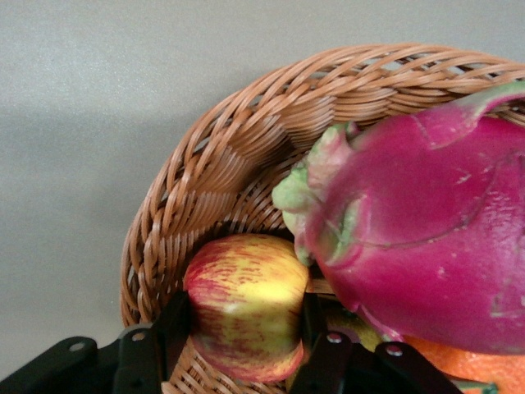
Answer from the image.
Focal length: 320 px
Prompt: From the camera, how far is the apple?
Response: Approx. 0.125 meters

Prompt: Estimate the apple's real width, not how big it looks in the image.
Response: Approx. 0.046 meters

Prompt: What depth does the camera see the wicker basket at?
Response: Approx. 0.136 meters

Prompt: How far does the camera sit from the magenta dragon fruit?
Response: Approx. 0.100 meters

